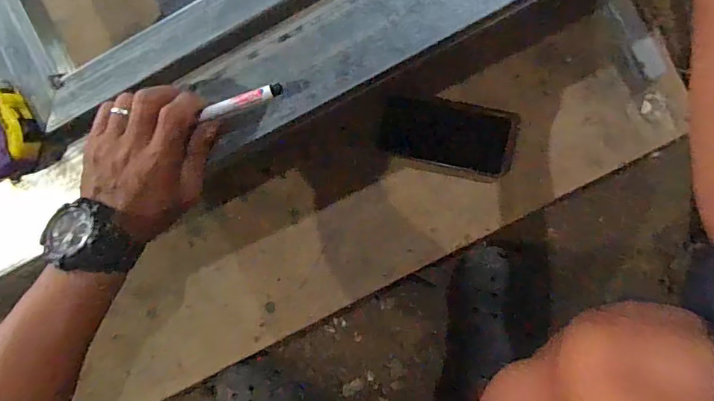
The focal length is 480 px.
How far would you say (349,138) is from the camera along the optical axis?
593 millimetres

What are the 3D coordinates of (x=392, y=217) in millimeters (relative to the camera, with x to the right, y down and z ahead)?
(45, 22, 611)

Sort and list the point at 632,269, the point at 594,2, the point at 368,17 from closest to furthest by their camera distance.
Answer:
the point at 368,17, the point at 594,2, the point at 632,269

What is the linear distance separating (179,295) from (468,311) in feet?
1.250

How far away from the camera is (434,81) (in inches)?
22.79

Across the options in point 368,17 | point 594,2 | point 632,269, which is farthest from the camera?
point 632,269

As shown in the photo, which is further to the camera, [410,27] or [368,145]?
[368,145]

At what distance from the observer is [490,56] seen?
1.871ft

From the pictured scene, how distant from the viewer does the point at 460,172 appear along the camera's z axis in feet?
1.970

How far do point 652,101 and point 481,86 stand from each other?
0.211m

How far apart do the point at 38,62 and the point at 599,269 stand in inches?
26.08

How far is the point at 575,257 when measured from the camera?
24.67 inches

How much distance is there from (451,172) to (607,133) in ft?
0.647

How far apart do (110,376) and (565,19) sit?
2.397 ft

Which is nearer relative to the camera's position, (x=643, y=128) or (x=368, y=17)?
(x=368, y=17)

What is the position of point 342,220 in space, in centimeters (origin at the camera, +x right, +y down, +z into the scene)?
(-1.8, 2.6, 61.3)

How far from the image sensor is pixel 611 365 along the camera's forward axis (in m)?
0.234

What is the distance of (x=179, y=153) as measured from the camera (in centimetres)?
37.9

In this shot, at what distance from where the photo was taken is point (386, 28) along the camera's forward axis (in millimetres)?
397

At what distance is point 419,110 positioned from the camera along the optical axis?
0.587 metres

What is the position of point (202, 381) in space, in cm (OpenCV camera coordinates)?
(-20.7, 24.2, 64.9)

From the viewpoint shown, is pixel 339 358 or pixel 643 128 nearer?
pixel 643 128

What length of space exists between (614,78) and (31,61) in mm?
612
